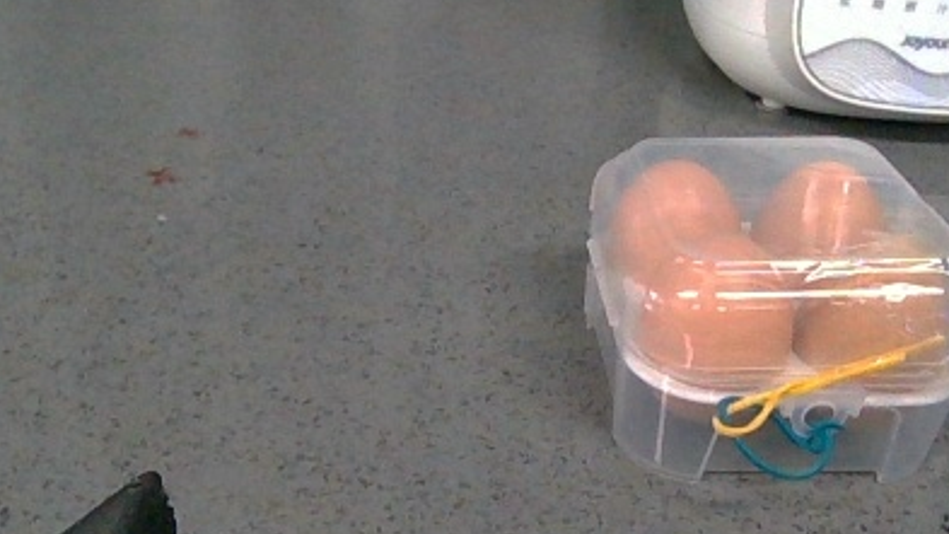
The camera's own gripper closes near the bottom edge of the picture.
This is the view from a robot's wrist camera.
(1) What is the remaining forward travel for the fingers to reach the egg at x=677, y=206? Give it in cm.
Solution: 17.9 cm
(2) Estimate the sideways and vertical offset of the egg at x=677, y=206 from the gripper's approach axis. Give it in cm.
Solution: right: 4.9 cm, down: 4.5 cm
